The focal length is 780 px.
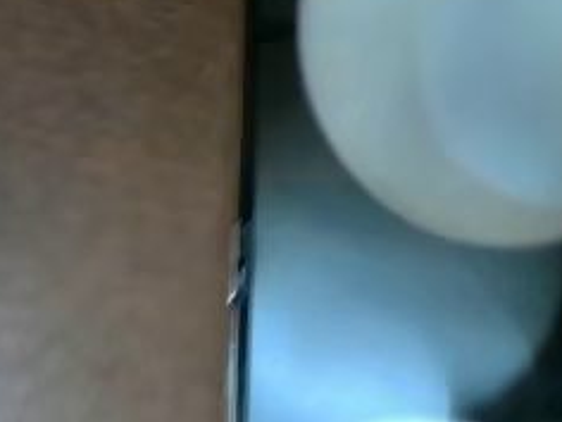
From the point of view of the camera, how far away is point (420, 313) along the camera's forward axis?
0.387ft

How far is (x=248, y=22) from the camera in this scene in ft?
0.389

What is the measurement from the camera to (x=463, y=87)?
0.109 m

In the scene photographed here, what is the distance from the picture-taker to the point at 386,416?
12.3 centimetres

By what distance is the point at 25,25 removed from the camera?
0.129 m

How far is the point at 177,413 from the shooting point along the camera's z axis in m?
0.136

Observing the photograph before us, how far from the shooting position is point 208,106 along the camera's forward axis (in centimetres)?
12.4

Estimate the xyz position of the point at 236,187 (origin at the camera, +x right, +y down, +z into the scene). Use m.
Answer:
(-0.006, -0.003, 0.126)

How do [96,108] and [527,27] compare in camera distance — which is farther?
[96,108]

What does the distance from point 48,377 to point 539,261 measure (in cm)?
8.5

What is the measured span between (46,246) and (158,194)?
2.1cm

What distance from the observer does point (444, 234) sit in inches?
4.51

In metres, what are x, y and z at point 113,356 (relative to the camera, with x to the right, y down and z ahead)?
(-0.027, 0.025, 0.137)

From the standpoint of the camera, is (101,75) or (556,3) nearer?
(556,3)

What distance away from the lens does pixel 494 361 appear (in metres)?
0.117

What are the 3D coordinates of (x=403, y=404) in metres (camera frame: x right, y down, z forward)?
(0.020, 0.031, 0.122)

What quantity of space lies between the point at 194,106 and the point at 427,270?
0.142ft

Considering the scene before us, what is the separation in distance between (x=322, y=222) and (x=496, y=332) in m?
0.032

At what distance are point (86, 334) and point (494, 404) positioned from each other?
0.225ft

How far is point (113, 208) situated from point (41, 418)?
4.1cm

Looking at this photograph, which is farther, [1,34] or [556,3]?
[1,34]
